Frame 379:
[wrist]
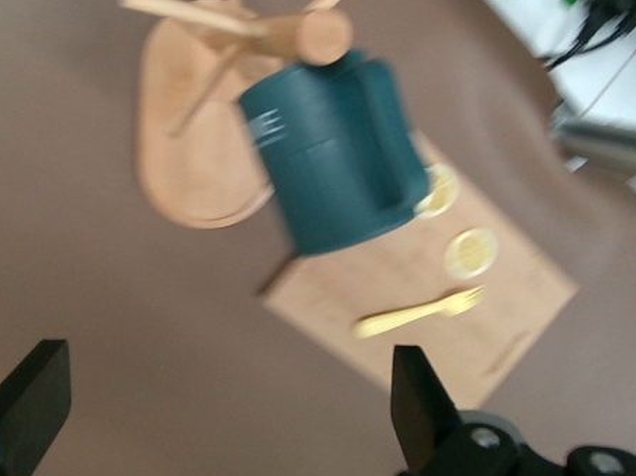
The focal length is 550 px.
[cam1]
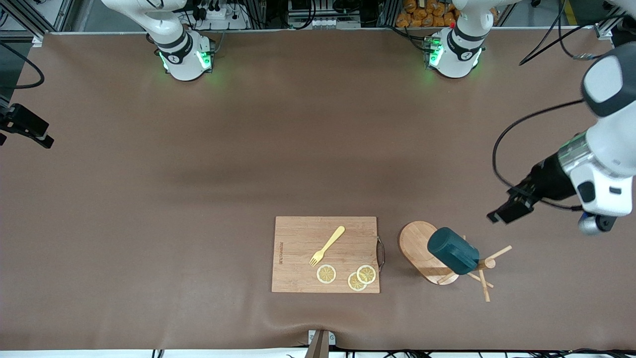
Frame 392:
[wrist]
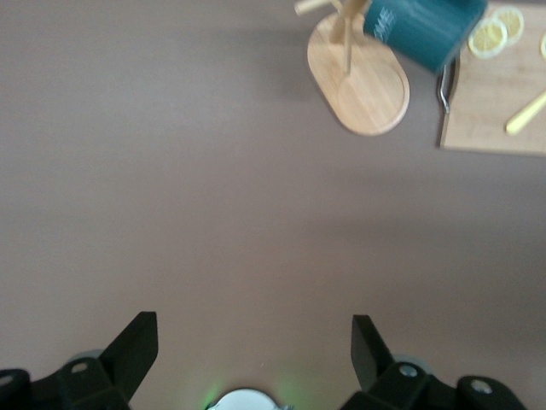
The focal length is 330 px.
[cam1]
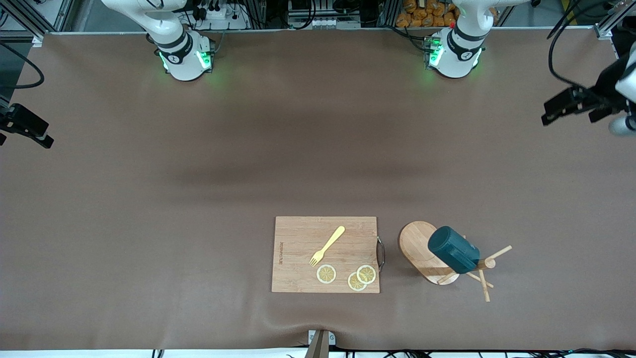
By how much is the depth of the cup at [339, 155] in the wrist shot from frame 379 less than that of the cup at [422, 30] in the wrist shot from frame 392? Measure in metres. 0.06 meters.
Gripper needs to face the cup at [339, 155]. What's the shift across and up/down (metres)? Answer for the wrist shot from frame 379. Right 0.05 meters; up 0.06 meters.
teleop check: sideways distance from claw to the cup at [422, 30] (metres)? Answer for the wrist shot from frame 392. Right 0.16 meters.
